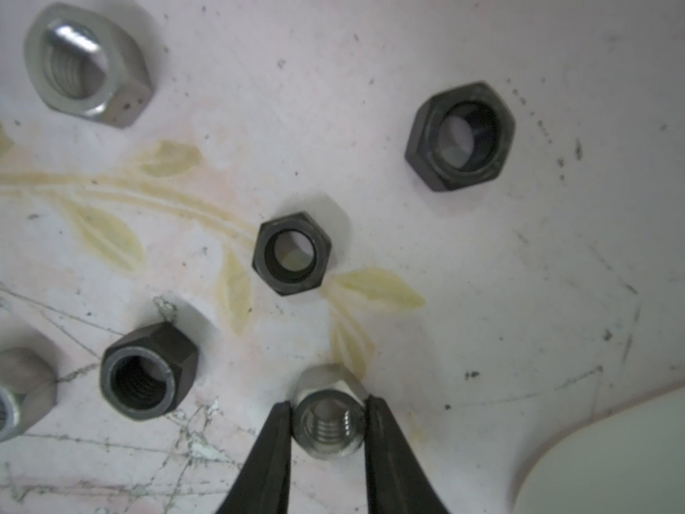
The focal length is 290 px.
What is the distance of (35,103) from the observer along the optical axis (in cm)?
8.0

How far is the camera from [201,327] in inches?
3.69

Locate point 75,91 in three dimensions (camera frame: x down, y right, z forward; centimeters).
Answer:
(-4.3, -7.5, 7.5)

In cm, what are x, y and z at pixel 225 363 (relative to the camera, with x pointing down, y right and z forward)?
(3.4, -4.0, 9.6)

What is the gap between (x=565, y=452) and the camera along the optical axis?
10.7cm

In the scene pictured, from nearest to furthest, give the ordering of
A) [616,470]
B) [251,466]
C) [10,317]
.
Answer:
[251,466] < [10,317] < [616,470]

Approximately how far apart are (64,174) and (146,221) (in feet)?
0.091

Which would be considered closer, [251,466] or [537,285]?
[251,466]

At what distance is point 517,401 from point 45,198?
0.550 ft

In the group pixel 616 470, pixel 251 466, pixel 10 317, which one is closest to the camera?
pixel 251 466

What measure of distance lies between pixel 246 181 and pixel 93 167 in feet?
0.155

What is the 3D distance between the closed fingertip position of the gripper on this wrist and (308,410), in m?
0.008

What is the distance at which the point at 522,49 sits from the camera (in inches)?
3.41

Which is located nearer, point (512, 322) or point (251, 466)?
point (251, 466)

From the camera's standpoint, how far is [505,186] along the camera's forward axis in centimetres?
9.3

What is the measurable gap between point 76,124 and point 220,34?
51 millimetres

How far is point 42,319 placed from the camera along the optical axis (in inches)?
3.53

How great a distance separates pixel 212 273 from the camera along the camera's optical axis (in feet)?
0.299

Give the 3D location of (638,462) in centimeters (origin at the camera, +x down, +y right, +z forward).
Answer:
(6.8, 10.4, 11.0)

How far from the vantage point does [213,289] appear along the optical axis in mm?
92

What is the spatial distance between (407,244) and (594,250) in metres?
0.060

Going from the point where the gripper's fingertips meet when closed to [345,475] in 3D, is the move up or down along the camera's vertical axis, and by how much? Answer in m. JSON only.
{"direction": "down", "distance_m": 0.025}

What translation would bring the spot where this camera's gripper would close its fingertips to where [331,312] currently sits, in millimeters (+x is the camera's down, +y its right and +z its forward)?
(-32, 1, 0)

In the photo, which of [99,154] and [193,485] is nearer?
[99,154]

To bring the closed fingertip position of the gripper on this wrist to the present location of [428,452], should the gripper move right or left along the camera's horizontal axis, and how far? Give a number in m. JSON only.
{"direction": "right", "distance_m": 0.036}

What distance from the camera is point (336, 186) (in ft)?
0.293

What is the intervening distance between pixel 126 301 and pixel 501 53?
136mm
